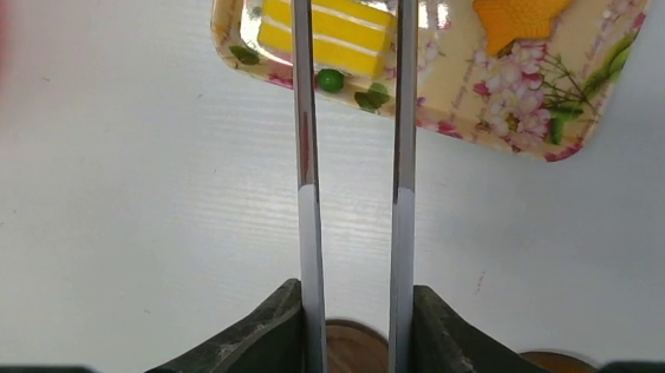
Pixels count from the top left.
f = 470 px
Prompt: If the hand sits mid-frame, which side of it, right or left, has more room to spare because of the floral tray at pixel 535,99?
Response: left

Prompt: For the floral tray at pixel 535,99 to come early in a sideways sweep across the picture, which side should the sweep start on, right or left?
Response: right

